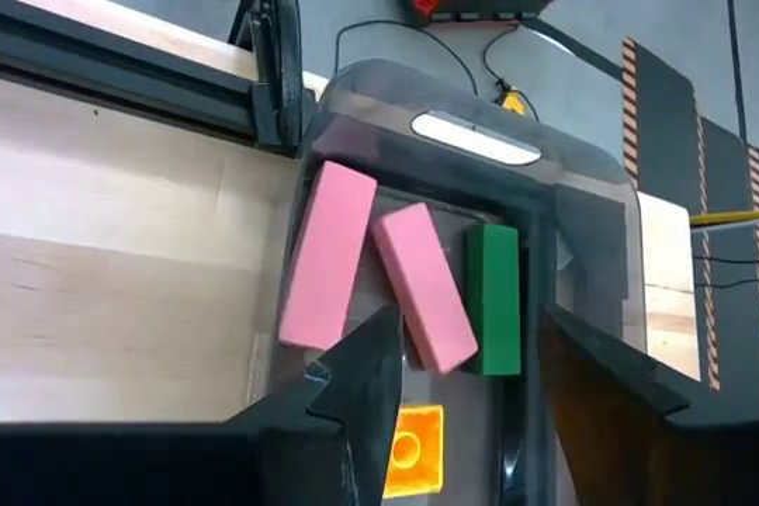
Tell me the sideways distance I'd have to cover to line up with the green bar at pixel (491, 298). Report lengths in mm.

16mm to the right.

Where do I need to move, side to side and up and down, to be pointing at the orange block at pixel (409, 449)? Report lengths in mm.

Shift 21mm to the left and 83mm down.

Should the end effector go left or right so it's aligned with the grey bin at pixel (579, 211)?

Right.

Going 200mm along the direction the fingers point: short of the green bar at pixel (491, 298) still?

nope

